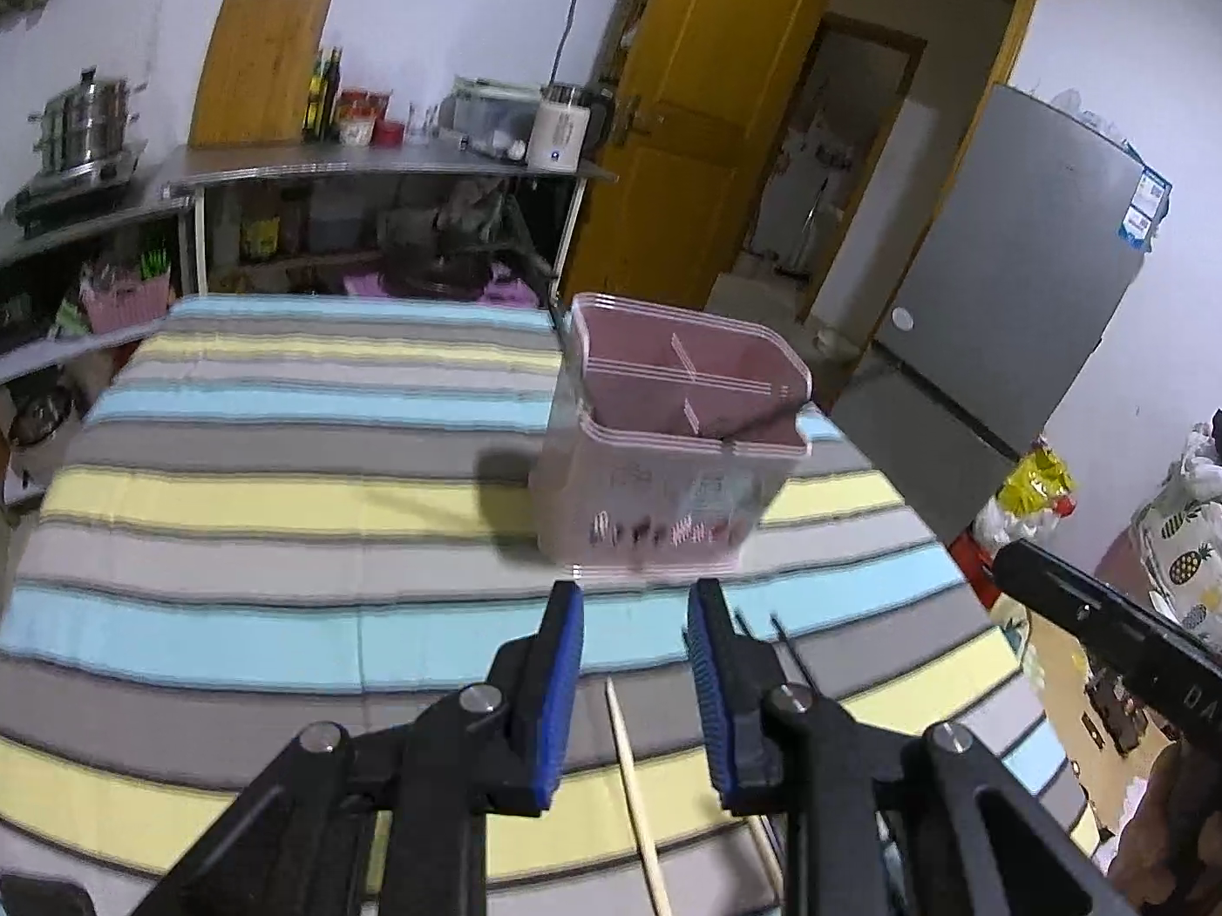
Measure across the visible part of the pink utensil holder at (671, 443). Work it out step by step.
Physical span ~ 17.6 cm
Opposite edges: (646, 571), (701, 313)
Span in pixels = sqrt((701 - 646)**2 + (571 - 313)**2) = 264 px
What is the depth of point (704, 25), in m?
1.285
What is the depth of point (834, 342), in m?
2.845
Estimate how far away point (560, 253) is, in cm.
149.9
